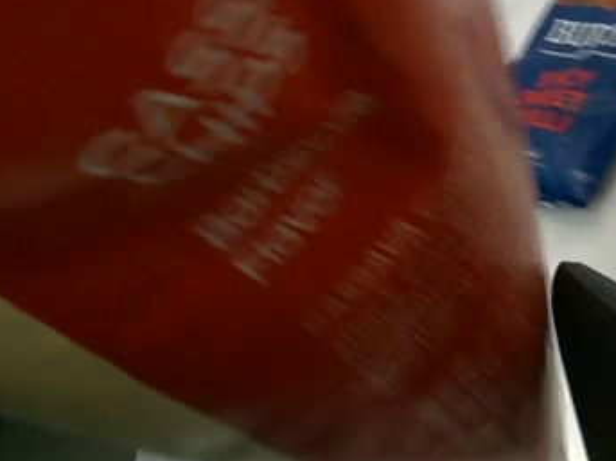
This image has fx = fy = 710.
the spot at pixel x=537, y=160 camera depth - 42.7 cm.
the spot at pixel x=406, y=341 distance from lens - 8.8 cm.
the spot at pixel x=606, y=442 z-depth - 11.6 cm.
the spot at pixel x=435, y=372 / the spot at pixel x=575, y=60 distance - 41.0 cm.
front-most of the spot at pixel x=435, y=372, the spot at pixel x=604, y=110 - The spot at pixel x=435, y=372.
